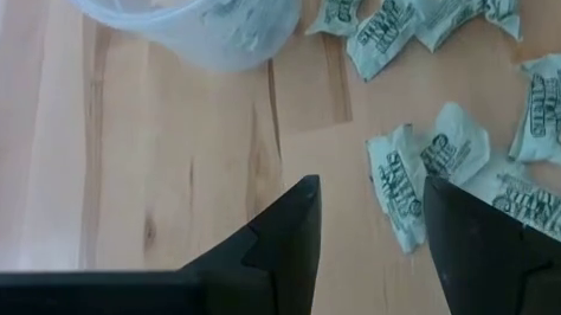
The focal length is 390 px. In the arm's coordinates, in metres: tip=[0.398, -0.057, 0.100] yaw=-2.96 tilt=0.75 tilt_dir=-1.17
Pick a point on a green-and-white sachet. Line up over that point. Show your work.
Green-and-white sachet: pixel (399, 174)
Going straight down, the gripper lands at: (395, 230)
Gap right in the image ≈ 0.005 m
Gap up in the image ≈ 0.025 m
Image right, in the arm's axes = (cos(yaw), sin(yaw)) = (cos(-2.96), sin(-2.96)) = (-0.984, -0.181)
Image up, in the arm's axes = (-sin(yaw), cos(yaw)) = (0.181, -0.984)
Move = gap right × image right + gap up × image up = 0.005 × (-0.984, -0.181) + 0.025 × (0.181, -0.984) = (0.000, -0.026) m
Goal = tip + move = (0.398, -0.057) + (0.000, -0.026) = (0.398, -0.083) m
Length of the move = √(0.000² + (-0.026)²) = 0.026 m
Lined up before moving (within 0.02 m)? 0.026 ≥ 0.02, so no
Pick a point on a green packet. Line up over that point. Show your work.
Green packet: pixel (556, 72)
Going straight down, the gripper lands at: (395, 230)
Gap right in the image ≈ 0.084 m
Gap up in the image ≈ 0.072 m
Image right, in the arm's axes = (cos(yaw), sin(yaw)) = (cos(-2.96), sin(-2.96)) = (-0.984, -0.181)
Image up, in the arm's axes = (-sin(yaw), cos(yaw)) = (0.181, -0.984)
Move = gap right × image right + gap up × image up = 0.084 × (-0.984, -0.181) + 0.072 × (0.181, -0.984) = (-0.070, -0.086) m
Goal = tip + move = (0.398, -0.057) + (-0.070, -0.086) = (0.328, -0.143) m
Length of the move = √((-0.070)² + (-0.086)²) = 0.111 m
Lined up before moving (within 0.02 m)? 0.111 ≥ 0.02, so no
